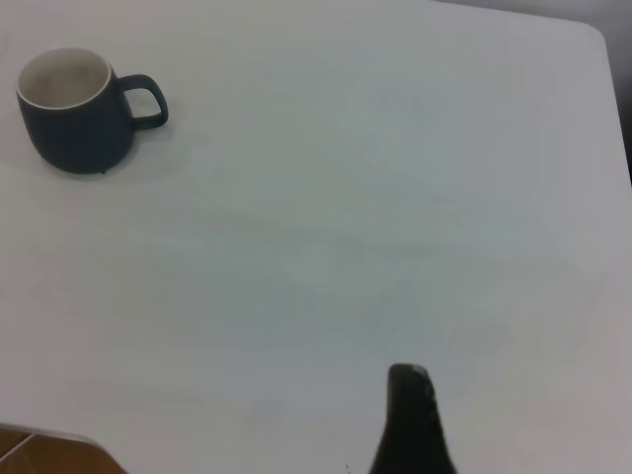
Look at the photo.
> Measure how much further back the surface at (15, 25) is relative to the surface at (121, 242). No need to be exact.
14 cm
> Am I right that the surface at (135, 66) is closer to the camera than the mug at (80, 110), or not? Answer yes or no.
No
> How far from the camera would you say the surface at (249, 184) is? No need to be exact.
57 cm
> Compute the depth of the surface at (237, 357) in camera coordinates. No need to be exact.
48 cm
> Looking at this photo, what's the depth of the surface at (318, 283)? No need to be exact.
51 cm
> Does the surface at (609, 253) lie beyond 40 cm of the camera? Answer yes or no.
Yes
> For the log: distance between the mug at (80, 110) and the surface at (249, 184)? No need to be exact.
16 cm
